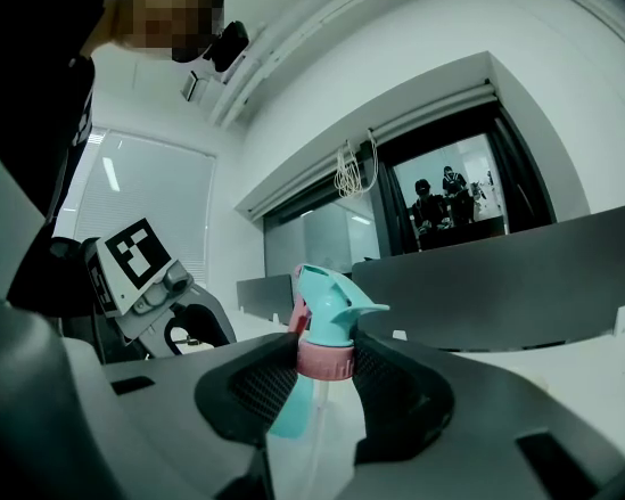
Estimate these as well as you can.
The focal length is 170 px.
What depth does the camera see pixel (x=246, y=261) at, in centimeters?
around 173.5 centimeters

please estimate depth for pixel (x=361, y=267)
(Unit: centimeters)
around 48.6 centimeters

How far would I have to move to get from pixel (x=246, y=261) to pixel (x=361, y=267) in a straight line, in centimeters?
around 149.8 centimeters

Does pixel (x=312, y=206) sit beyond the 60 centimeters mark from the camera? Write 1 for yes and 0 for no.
1

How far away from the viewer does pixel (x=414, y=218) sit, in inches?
around 38.1 inches

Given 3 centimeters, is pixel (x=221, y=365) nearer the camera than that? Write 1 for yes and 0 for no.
0

